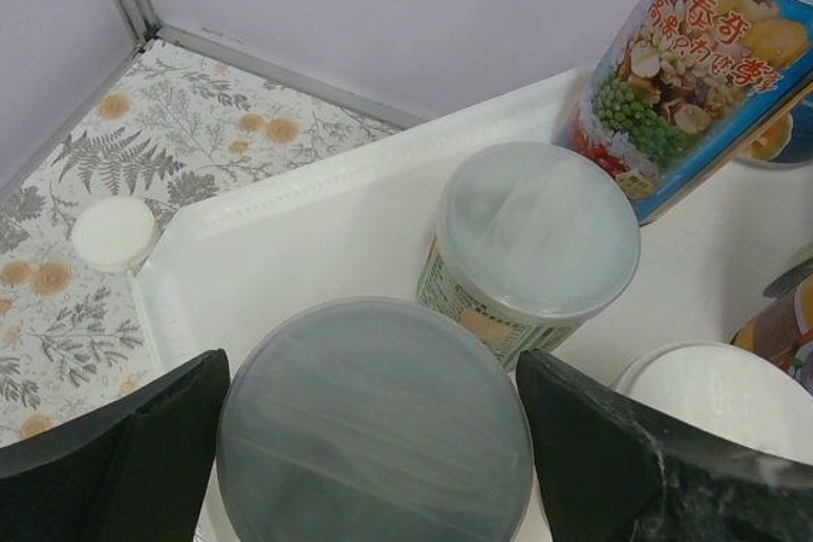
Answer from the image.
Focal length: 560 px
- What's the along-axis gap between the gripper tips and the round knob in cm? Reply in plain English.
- Along the gripper's pointing direction, the round knob lies ahead of the fingertips by 9.0 cm.
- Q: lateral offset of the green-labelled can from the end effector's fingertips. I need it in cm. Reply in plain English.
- The sideways correction needed to align the end effector with the green-labelled can is 5.3 cm to the right.
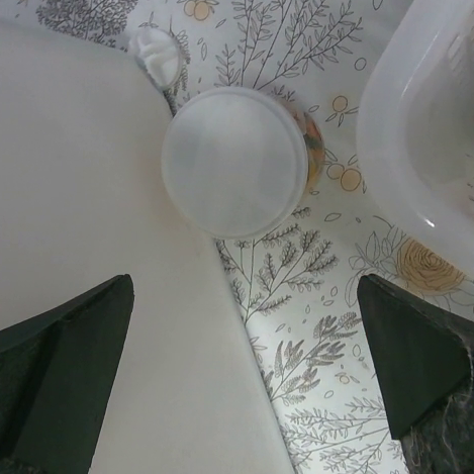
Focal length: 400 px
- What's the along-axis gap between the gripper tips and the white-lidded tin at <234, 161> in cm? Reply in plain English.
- Along the gripper's pointing direction, the white-lidded tin lies ahead of the fingertips by 5.1 cm.
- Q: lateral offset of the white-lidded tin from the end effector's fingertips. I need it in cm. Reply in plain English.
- The sideways correction needed to align the end effector with the white-lidded tin is 0.5 cm to the left.
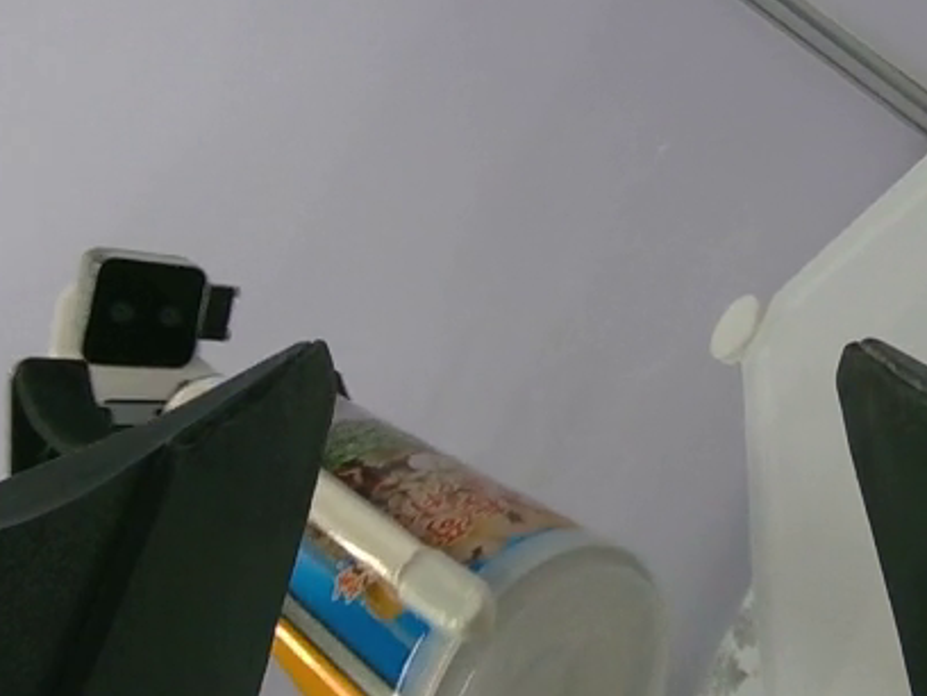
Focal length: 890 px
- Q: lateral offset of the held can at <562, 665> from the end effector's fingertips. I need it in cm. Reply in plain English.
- The sideways correction needed to align the end effector with the held can at <562, 665> is 0.5 cm to the left.
